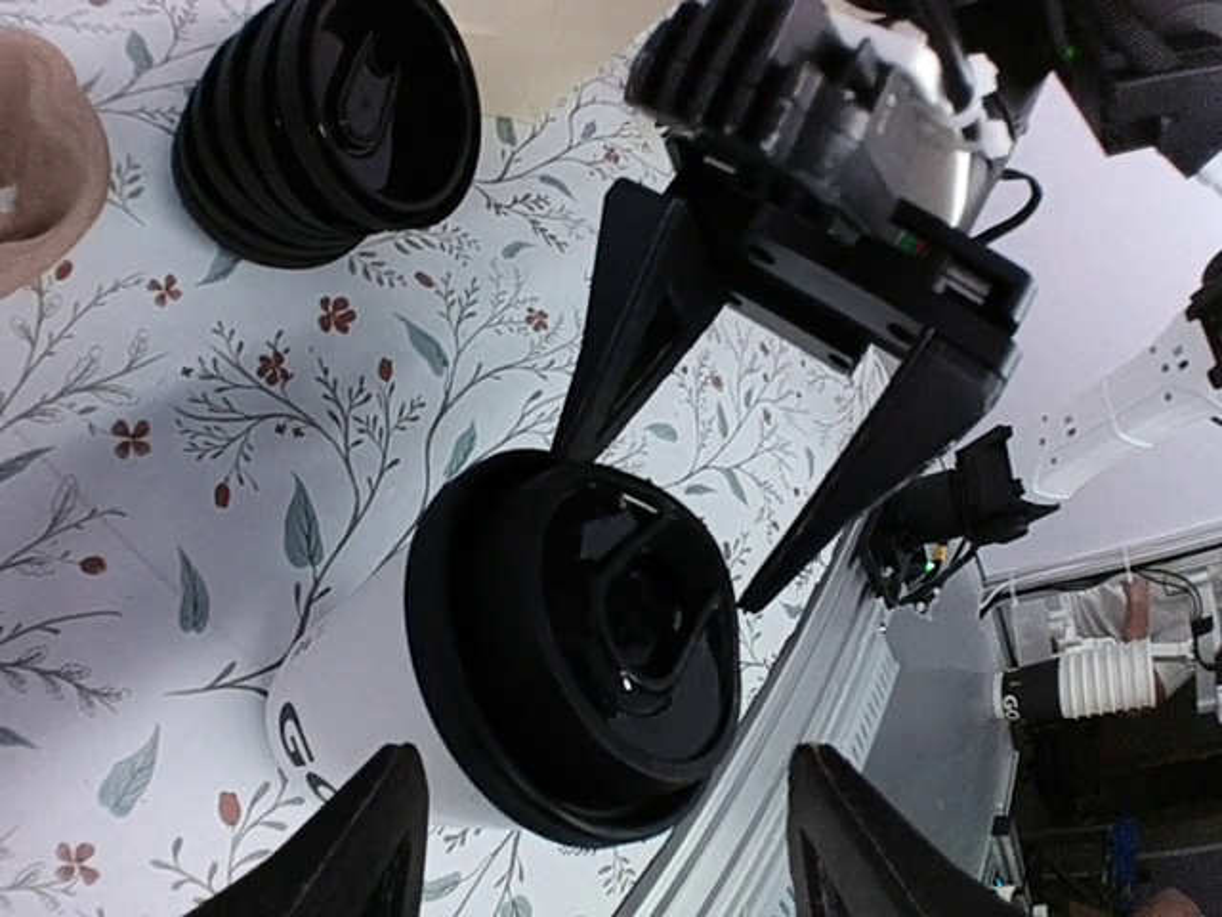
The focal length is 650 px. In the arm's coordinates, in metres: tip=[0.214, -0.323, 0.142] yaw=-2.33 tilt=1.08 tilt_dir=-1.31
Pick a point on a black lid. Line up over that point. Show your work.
Black lid: pixel (575, 619)
Going straight down, the gripper lands at: (582, 776)
Gap right in the picture: about -0.004 m
Gap up in the picture: about 0.026 m
Picture right, in the arm's axes = (cos(yaw), sin(yaw)) = (cos(-2.33), sin(-2.33)) = (-0.688, -0.725)
Picture up, in the arm's axes = (-sin(yaw), cos(yaw)) = (0.725, -0.688)
Move = gap right * picture right + gap up * picture up = -0.004 * (-0.688, -0.725) + 0.026 * (0.725, -0.688) = (0.022, -0.015) m
Target = tip + move = (0.214, -0.323) + (0.022, -0.015) = (0.236, -0.338) m
Distance to move = sqrt(0.022^2 + (-0.015)^2) = 0.027 m
Already lined up (within 0.02 m)? 0.027 >= 0.02, so no
